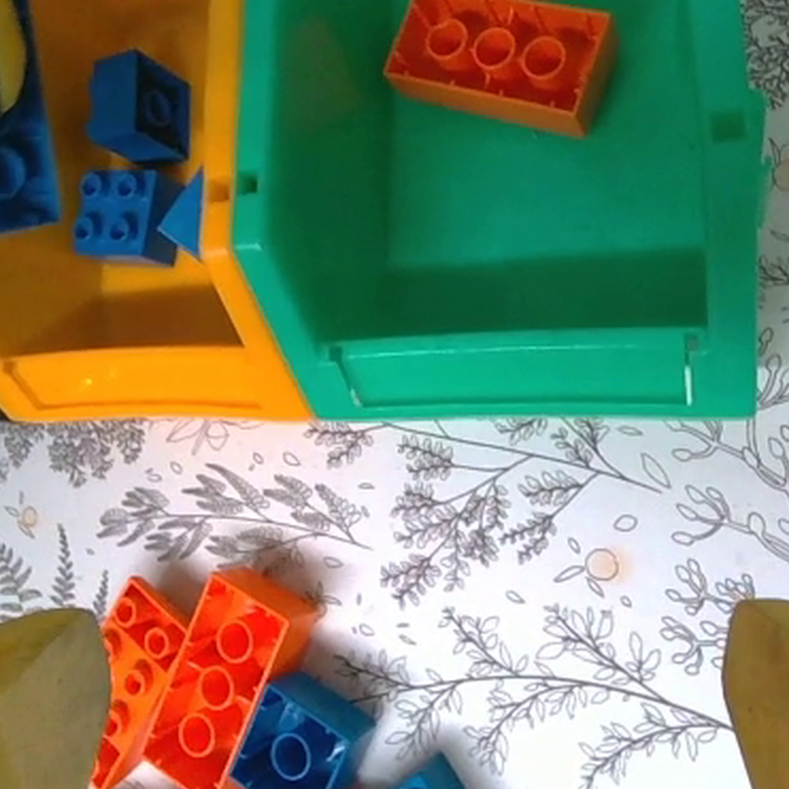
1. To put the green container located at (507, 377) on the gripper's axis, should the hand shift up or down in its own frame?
down
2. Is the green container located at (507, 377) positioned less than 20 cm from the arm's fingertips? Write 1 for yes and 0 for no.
1
